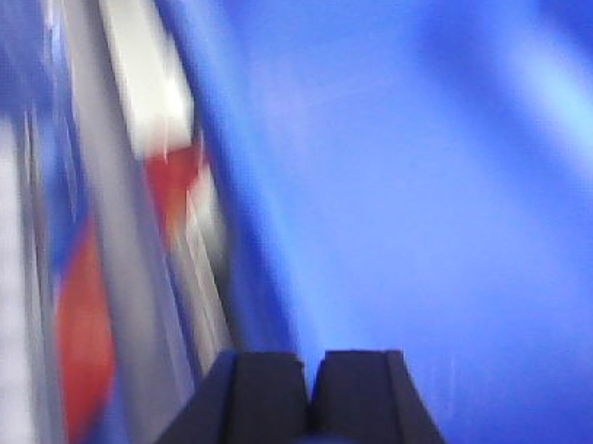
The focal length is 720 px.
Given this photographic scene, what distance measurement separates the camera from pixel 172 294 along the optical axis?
43.8 cm

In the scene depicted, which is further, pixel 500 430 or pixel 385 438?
pixel 500 430

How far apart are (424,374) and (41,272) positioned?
0.909 feet

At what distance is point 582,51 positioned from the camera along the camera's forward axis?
1.883ft

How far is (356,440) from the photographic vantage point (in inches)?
3.61

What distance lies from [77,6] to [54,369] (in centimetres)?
34.5

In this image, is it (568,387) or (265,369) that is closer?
(265,369)

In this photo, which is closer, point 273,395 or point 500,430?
point 273,395

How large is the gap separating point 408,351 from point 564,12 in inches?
13.24

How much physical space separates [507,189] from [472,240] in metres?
0.050

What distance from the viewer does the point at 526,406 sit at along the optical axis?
39.9 centimetres

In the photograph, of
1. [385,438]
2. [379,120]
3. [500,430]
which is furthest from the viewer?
[379,120]

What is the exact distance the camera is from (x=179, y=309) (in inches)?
16.93

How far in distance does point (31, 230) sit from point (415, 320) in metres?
0.293

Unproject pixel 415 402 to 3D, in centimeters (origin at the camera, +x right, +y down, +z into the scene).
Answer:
(1.6, 2.5, 9.8)

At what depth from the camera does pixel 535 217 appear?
46.9 centimetres

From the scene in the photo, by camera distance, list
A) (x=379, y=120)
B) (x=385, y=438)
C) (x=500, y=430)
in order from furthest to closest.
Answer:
(x=379, y=120), (x=500, y=430), (x=385, y=438)

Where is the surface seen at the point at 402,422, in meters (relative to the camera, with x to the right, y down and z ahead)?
(0.014, 0.026, 0.094)

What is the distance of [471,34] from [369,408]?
0.547m

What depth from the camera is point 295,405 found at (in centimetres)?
9.8

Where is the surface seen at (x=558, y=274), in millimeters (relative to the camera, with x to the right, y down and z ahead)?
(161, 32, 440)

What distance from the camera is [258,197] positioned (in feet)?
0.941

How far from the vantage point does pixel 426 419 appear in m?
0.095
